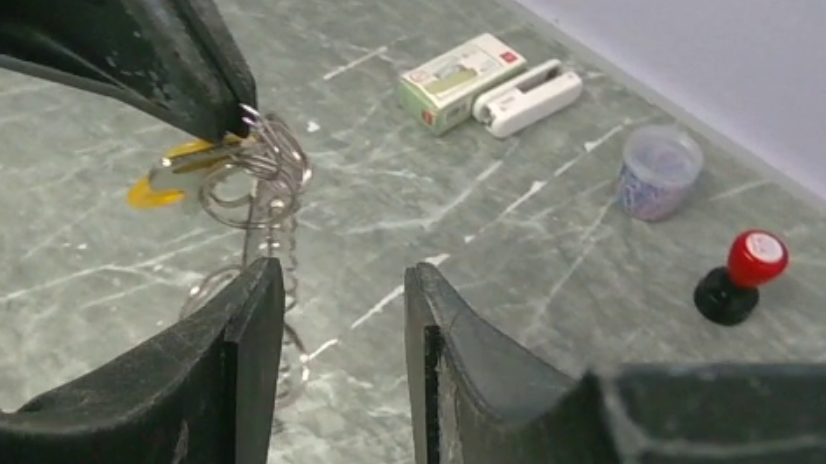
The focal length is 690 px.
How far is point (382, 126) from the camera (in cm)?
63.7
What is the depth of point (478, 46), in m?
0.655
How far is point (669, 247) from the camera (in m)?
0.554
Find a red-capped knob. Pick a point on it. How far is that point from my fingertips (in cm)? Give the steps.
Where the fingertips would meet: pixel (357, 267), depth: about 14.9 cm
Red-capped knob: pixel (756, 256), depth: about 46.1 cm
Ahead = object depth - fingertip depth = 46.1 - 14.9 = 31.2 cm
Right of the fingertips: about 26.3 cm
Down from the fingertips: about 2.8 cm
Total distance = sqrt(ahead^2 + right^2 + down^2) = sqrt(31.2^2 + 26.3^2 + 2.8^2) = 40.9 cm
